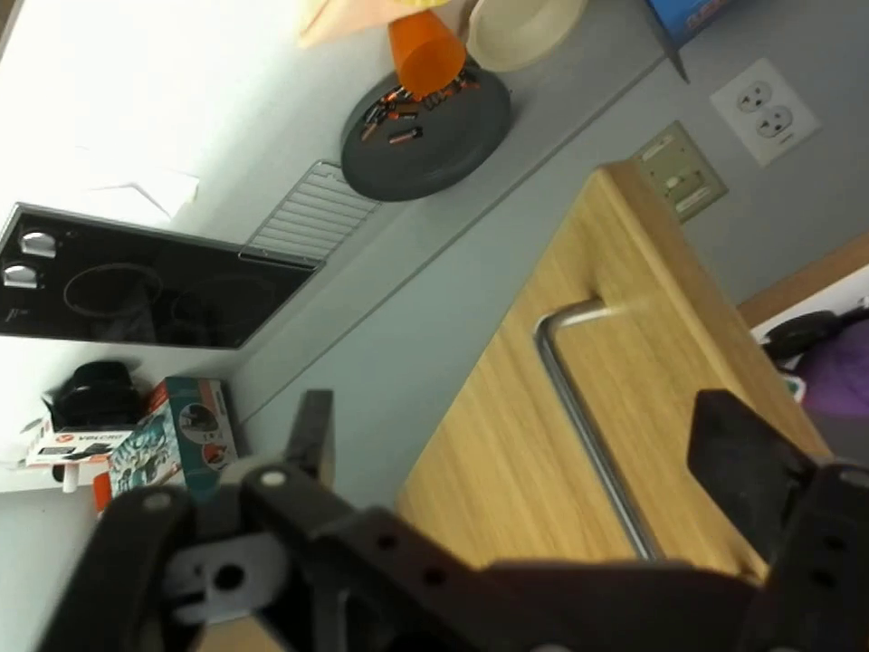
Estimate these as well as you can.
The physical length of the outlet @ (x=759, y=105) comes to roughly 11 centimeters.
By my estimate, the cooktop is 105 centimeters from the camera.
The distance of the outlet @ (x=759, y=105) from the cooktop @ (x=91, y=279) is about 95 centimeters.
The camera depth at the outlet @ (x=759, y=105) is 76 centimeters.
